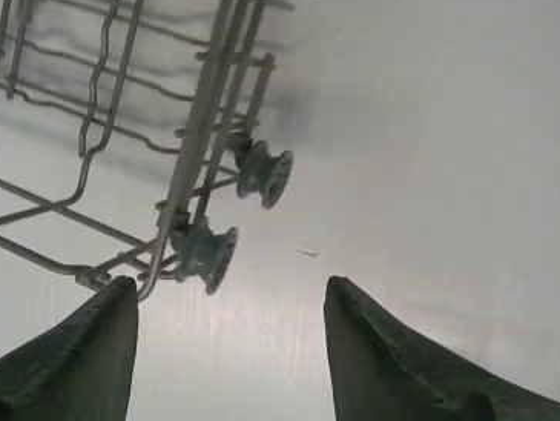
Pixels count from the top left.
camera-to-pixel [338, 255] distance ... 323 millimeters
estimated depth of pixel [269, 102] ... 316 millimeters
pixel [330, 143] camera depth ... 312 millimeters
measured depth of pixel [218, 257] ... 246 millimeters
